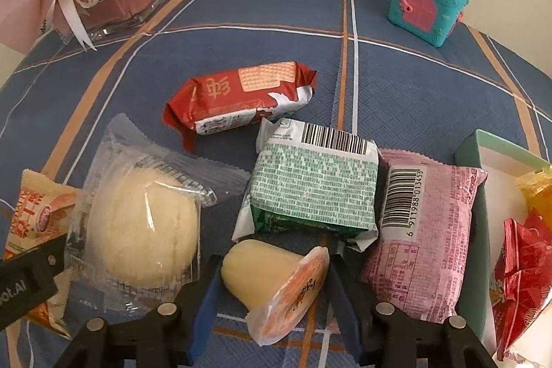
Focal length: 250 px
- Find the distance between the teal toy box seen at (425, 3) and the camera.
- ~6.4 inches.
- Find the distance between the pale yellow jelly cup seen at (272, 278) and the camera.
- ~3.4 inches.
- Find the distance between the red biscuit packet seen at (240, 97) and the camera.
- ~4.5 inches.
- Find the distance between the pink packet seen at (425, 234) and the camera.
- ~3.4 inches.
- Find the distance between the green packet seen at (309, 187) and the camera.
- ~4.3 inches.
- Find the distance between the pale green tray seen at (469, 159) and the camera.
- ~4.7 inches.
